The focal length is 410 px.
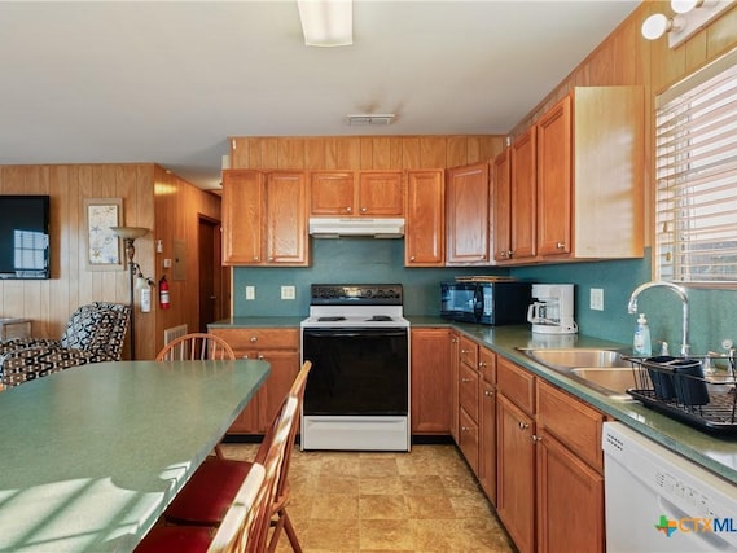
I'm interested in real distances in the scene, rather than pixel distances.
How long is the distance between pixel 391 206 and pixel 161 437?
2.57m

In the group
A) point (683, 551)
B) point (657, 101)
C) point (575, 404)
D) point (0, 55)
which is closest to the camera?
point (683, 551)

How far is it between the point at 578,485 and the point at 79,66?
3148mm

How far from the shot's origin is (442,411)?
305 centimetres

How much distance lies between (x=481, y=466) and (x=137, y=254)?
4.01m

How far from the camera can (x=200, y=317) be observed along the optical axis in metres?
5.74

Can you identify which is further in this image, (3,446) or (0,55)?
(0,55)

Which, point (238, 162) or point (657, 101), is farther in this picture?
point (238, 162)

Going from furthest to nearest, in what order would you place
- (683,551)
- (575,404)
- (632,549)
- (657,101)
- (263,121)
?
(263,121) → (657,101) → (575,404) → (632,549) → (683,551)

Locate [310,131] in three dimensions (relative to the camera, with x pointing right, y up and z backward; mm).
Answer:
(-484, 1192, -3325)

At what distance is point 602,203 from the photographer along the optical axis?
1855 mm

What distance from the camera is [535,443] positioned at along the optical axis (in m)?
1.62

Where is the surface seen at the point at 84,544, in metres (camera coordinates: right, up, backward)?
(-0.45, -0.42, -0.62)

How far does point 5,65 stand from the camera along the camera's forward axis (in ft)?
7.40

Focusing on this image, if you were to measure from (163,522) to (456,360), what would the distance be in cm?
200

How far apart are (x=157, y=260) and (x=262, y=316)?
5.95 ft

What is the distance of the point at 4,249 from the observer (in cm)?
426

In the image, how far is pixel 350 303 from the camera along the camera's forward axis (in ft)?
11.3

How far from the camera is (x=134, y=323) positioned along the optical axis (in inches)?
170

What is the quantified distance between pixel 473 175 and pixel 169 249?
360 cm

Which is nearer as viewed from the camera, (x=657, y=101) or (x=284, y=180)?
(x=657, y=101)

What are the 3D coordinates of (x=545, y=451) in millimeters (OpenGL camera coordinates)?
(659, -653, -1552)

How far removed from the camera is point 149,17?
1.86m
